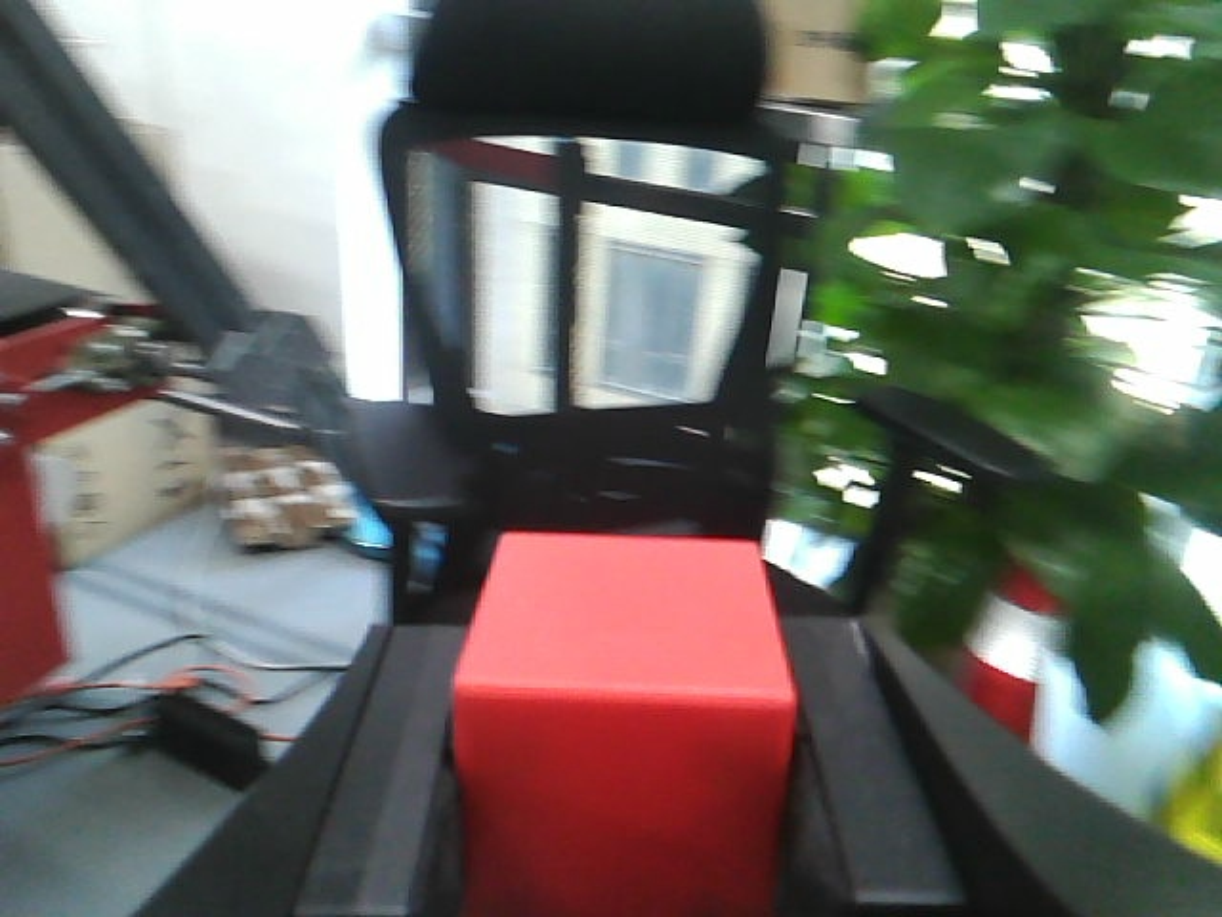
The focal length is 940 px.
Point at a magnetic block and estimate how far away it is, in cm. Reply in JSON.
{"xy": [625, 717], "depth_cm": 8.1}
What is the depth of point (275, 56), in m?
2.171
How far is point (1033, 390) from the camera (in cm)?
101.5
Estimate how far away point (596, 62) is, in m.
1.047
